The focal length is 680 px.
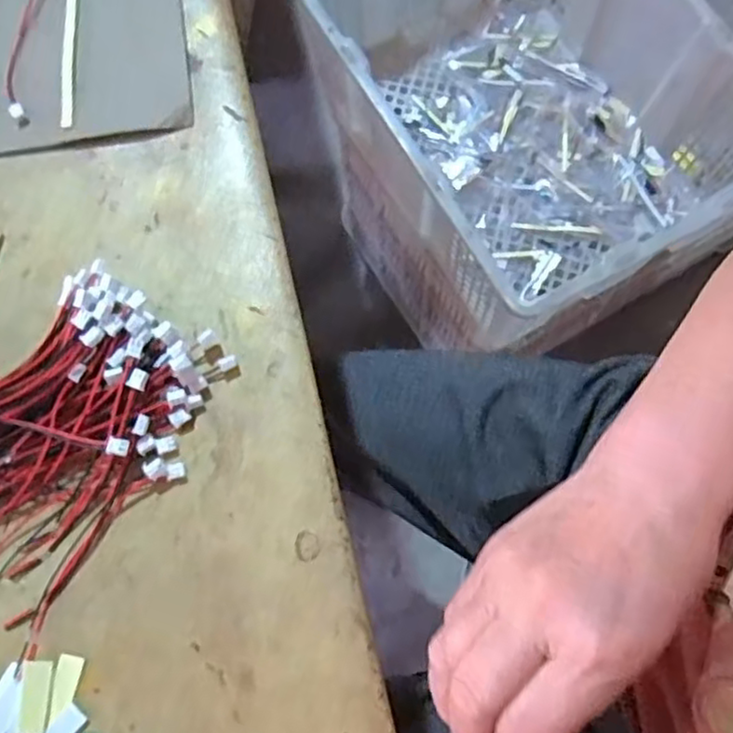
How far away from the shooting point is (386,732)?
0.273m

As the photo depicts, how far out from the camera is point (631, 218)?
30.61 inches

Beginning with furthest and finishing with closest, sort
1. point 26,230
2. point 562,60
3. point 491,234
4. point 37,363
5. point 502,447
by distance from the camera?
1. point 562,60
2. point 491,234
3. point 502,447
4. point 26,230
5. point 37,363

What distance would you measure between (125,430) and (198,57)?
0.208 meters

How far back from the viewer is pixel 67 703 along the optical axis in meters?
0.276

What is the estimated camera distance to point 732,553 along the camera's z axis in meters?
0.295

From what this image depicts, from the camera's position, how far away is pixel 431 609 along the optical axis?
0.984m

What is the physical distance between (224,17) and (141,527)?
27.6 cm

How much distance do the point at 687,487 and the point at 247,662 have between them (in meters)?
0.191

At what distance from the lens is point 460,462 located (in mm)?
514

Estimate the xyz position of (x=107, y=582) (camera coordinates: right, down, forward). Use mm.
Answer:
(-111, 93, 291)

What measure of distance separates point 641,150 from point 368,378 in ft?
1.575

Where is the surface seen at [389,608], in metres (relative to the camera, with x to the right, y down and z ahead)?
(0.034, 0.350, 0.969)

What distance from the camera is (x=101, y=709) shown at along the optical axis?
0.910ft

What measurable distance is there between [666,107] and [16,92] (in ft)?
2.277

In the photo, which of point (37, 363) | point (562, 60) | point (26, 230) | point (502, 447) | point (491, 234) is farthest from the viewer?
point (562, 60)

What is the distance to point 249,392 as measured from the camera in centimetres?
31.6

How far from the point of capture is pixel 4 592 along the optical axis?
291 mm

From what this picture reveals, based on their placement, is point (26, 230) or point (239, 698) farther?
point (26, 230)

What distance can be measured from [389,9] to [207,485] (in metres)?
0.745

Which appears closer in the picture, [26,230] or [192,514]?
[192,514]

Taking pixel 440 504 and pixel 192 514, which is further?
pixel 440 504

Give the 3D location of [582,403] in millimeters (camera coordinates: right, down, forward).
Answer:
(153, 27, 478)
